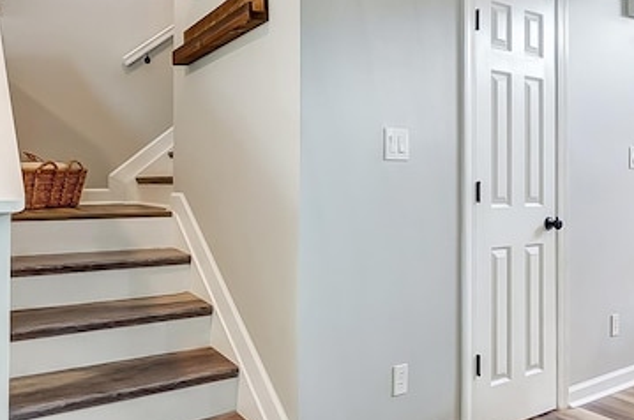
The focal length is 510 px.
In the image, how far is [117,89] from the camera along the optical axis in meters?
3.36

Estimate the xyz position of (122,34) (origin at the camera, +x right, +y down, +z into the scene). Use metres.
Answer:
(-1.37, -1.23, 3.36)

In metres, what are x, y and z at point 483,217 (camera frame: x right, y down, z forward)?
(0.68, 0.03, 2.33)

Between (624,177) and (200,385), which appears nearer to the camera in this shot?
(200,385)

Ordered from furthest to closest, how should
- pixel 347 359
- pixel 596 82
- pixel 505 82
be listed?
1. pixel 596 82
2. pixel 505 82
3. pixel 347 359

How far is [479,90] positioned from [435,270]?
0.78m

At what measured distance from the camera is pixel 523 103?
2.51 meters

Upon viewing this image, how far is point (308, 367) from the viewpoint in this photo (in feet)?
5.88

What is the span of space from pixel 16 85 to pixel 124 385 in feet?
7.32

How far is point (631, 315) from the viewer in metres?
3.14

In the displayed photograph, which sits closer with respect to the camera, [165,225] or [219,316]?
[219,316]

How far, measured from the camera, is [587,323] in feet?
9.44

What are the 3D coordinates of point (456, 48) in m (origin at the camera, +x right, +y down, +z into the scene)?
(0.55, -0.66, 2.18)

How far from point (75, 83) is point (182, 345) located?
2.05 m

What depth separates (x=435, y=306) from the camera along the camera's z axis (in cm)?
217

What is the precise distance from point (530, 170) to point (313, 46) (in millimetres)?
1321

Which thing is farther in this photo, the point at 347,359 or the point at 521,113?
the point at 521,113

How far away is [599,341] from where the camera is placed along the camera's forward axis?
2951 millimetres

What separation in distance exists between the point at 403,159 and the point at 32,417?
1.58m

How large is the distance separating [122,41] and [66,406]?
2.59 m

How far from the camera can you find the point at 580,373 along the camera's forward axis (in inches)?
112

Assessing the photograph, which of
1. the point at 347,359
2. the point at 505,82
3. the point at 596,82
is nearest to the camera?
the point at 347,359

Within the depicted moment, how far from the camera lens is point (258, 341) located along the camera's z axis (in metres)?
1.96
